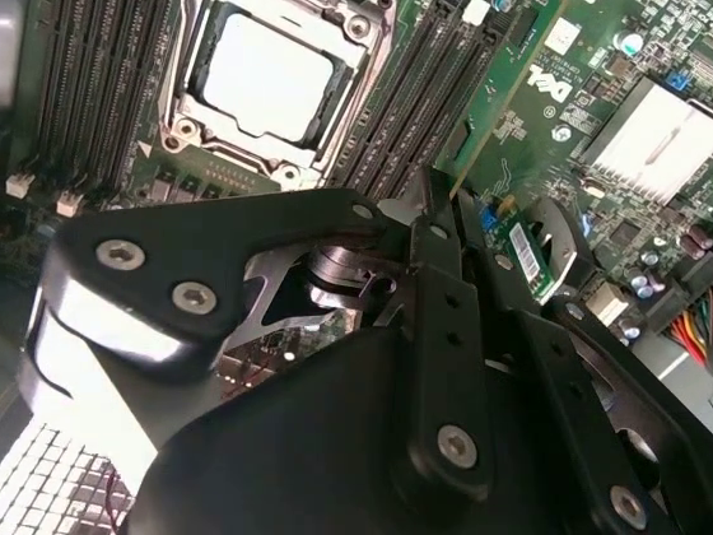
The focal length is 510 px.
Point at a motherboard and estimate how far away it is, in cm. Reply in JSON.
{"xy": [614, 70], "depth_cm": 20.4}
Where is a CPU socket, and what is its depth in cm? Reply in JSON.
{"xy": [280, 57], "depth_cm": 19.5}
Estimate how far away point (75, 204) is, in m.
0.22
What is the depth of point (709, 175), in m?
0.23
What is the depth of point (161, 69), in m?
0.20
